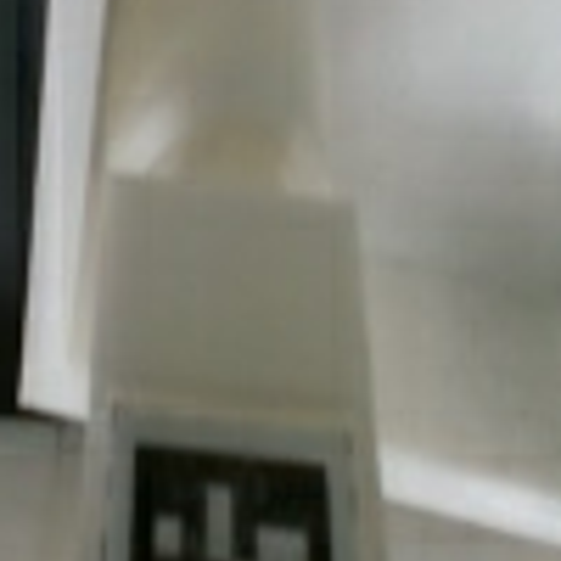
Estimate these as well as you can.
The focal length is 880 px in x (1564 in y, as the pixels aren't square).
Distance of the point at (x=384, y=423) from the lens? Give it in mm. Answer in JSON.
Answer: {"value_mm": 138}
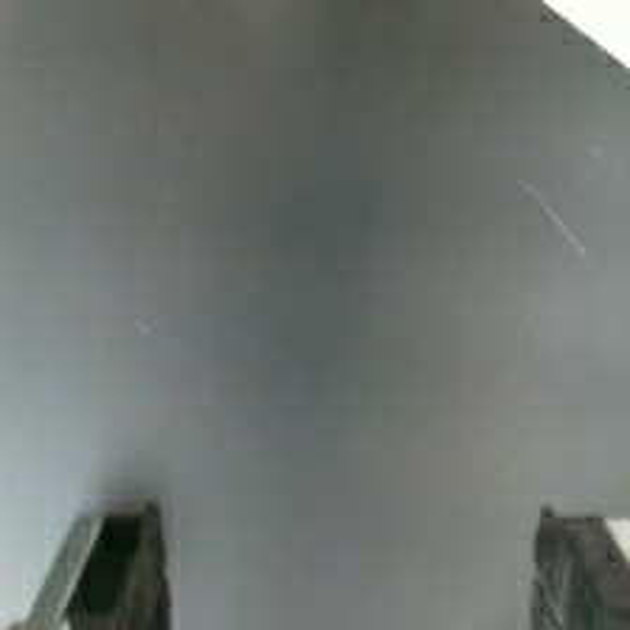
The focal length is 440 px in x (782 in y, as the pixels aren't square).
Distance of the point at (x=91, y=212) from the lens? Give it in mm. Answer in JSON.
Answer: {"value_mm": 149}
